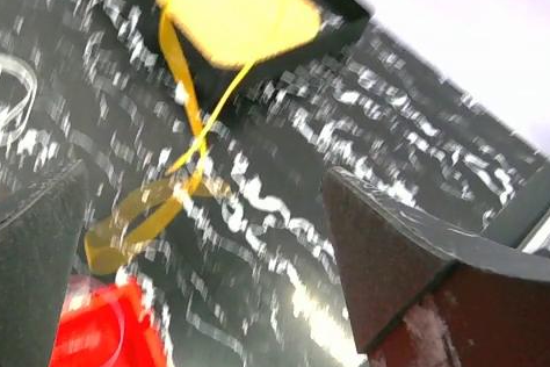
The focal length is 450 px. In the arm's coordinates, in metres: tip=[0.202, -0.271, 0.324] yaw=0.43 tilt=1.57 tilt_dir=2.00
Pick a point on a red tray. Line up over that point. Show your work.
Red tray: at (88, 333)
Going straight down, the gripper lands at: (153, 354)
Gap right in the picture ≈ -0.054 m
Gap up in the picture ≈ 0.028 m
Picture right, in the arm's axes = (cos(yaw), sin(yaw)) = (cos(0.43), sin(0.43)) = (0.909, 0.417)
Picture up, in the arm's axes = (-sin(yaw), cos(yaw)) = (-0.417, 0.909)
Move = gap right · picture right + gap up · picture up = -0.054 · (0.909, 0.417) + 0.028 · (-0.417, 0.909) = (-0.061, 0.003) m
New position = tip + move = (0.202, -0.271) + (-0.061, 0.003) = (0.141, -0.268) m
Length of the move = √((-0.061)² + 0.003²) = 0.061 m
Lined up to begin with (within 0.02 m)? 0.061 ≥ 0.02, so no
